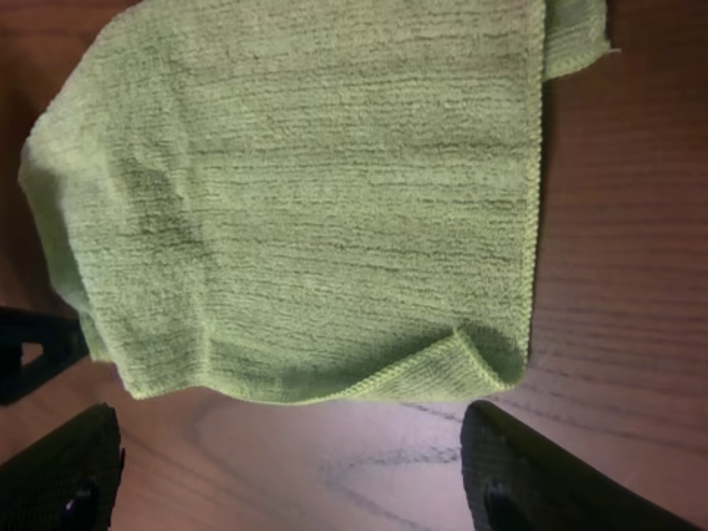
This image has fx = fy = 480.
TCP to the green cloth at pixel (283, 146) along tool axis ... 13.9 cm
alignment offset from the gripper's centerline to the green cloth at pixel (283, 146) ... 0.1 cm left; 3.1 cm up
